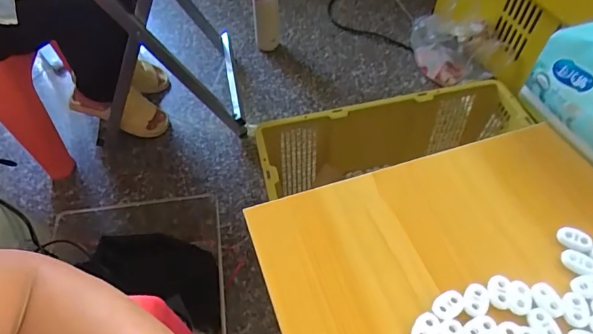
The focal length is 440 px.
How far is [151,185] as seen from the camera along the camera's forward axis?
98.8 centimetres

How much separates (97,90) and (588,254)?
36.63 inches

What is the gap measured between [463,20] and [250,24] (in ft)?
1.887

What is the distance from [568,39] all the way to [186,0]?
112.7 centimetres

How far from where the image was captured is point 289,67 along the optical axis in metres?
1.207

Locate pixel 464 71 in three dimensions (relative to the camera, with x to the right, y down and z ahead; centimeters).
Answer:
(41.9, -24.1, 113.0)

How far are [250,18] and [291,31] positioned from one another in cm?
15.4

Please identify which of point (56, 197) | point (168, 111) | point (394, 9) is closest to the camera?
point (56, 197)

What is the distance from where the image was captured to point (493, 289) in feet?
1.031

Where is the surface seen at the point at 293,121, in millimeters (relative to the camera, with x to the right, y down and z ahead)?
(-6, -80, 777)

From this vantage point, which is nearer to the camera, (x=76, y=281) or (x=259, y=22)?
(x=76, y=281)

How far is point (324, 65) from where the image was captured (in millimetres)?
1211

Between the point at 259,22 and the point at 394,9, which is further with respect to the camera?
the point at 394,9

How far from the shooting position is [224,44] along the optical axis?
3.756 ft

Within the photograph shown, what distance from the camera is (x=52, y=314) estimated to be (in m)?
0.267

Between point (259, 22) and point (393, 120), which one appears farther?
point (259, 22)

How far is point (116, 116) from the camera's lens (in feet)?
3.345

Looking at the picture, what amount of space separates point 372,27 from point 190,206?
0.779 meters

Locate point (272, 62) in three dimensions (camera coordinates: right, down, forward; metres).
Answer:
(-0.068, -0.291, 1.216)

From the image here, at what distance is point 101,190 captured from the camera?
98.8cm

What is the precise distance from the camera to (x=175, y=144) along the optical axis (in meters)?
1.055

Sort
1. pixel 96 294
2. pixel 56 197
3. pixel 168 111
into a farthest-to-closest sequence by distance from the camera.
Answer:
1. pixel 168 111
2. pixel 56 197
3. pixel 96 294

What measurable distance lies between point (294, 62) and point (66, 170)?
0.646 m
